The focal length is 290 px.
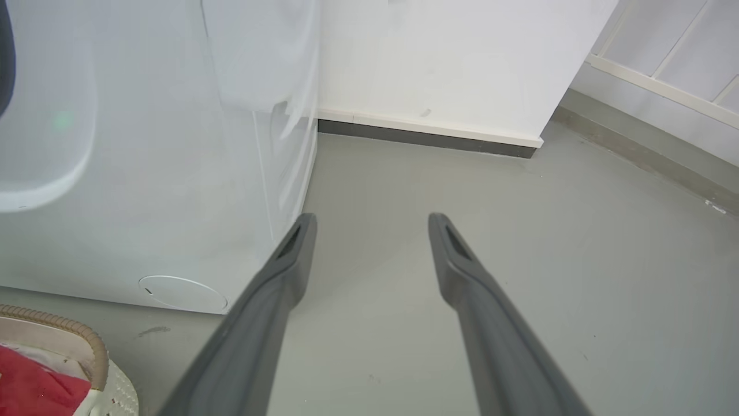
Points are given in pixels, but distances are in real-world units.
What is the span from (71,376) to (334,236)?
1.415ft

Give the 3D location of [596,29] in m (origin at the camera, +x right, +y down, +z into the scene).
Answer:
(0.559, -0.436, 0.672)

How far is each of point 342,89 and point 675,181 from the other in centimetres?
115.7

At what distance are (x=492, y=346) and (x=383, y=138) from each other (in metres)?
0.865

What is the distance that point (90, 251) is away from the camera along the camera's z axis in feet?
1.037

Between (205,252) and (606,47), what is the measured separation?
156.5 cm

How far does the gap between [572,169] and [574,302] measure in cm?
52.5

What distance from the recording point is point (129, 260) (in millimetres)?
327

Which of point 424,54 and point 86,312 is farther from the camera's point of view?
point 424,54

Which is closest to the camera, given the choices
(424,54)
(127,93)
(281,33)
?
(127,93)

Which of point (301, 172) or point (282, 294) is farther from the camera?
point (301, 172)

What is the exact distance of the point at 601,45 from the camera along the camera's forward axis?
44.06 inches

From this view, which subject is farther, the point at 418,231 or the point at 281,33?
the point at 418,231

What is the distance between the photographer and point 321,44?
721mm

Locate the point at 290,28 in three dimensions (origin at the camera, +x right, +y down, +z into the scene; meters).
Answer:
(-0.102, -0.232, 0.366)

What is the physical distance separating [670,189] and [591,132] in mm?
323

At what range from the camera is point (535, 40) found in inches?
27.50

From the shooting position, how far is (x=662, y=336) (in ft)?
1.711

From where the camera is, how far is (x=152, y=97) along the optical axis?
184 millimetres

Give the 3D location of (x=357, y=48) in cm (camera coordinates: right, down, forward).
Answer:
(-3.1, -40.5, 72.4)

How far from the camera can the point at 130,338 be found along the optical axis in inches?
16.17

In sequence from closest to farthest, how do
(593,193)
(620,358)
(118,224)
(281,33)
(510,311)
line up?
(510,311)
(118,224)
(281,33)
(620,358)
(593,193)

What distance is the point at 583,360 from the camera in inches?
18.69
